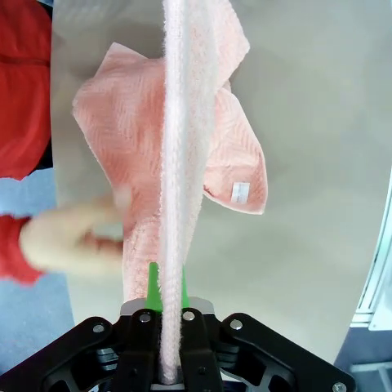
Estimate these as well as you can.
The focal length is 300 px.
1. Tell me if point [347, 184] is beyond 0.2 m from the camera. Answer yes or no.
yes
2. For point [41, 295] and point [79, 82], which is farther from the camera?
point [41, 295]
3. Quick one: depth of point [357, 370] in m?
around 1.613 m
